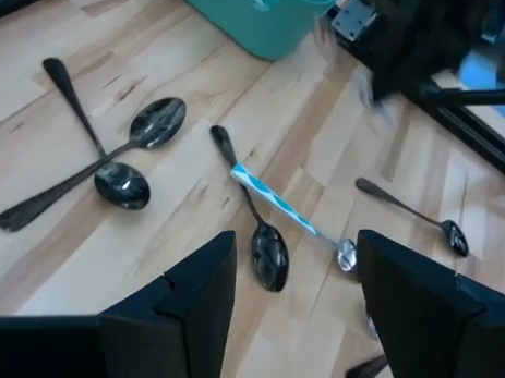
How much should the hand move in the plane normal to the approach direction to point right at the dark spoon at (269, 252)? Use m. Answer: 0.006 to the left and 0.131 down
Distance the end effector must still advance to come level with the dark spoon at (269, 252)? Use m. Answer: 0.219
